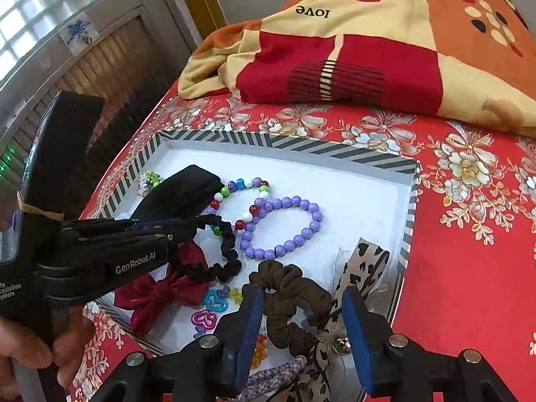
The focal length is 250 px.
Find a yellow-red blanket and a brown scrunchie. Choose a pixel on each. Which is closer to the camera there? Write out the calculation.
Yellow-red blanket: pixel (392, 27), depth ≈ 24.5 cm
Brown scrunchie: pixel (287, 281), depth ≈ 17.6 cm
Depths: 17.6 < 24.5
Closer: brown scrunchie
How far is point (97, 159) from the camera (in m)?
0.412
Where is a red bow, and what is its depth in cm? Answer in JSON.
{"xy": [146, 296], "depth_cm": 19.7}
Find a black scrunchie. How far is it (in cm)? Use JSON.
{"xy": [203, 275], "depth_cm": 20.2}
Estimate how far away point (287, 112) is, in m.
0.307
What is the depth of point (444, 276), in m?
0.182
